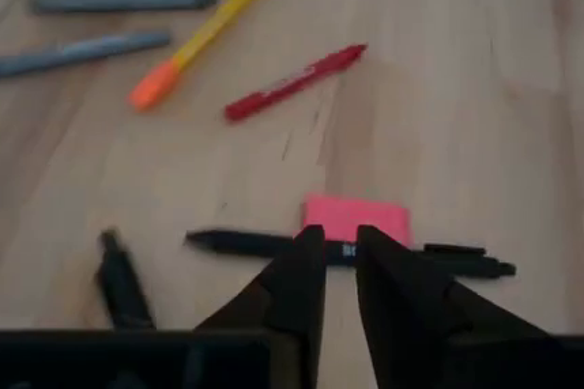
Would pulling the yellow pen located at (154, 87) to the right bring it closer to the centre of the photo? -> Yes.
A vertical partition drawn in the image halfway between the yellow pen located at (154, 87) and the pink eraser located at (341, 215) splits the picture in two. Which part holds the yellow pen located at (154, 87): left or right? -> Left.
